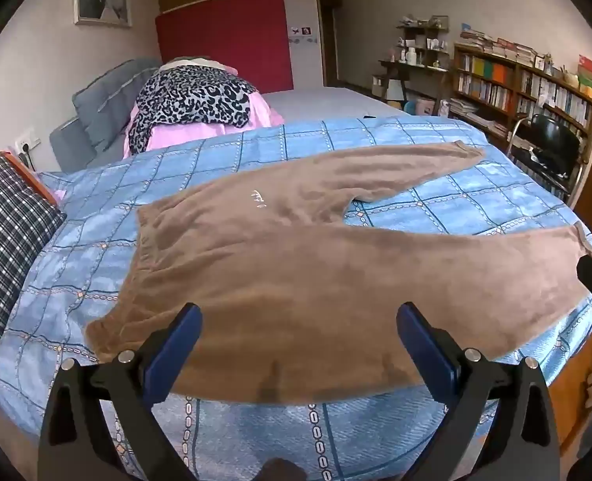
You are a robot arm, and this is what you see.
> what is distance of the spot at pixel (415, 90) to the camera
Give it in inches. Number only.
105.5
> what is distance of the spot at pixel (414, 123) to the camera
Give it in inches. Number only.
28.3
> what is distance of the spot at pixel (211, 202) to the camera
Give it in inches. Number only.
18.3
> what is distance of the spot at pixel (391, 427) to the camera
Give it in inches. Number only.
6.6
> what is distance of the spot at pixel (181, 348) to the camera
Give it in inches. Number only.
3.3
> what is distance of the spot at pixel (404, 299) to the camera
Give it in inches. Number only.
10.7
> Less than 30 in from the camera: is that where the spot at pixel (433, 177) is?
Yep
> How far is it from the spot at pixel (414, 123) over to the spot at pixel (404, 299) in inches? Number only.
28.5
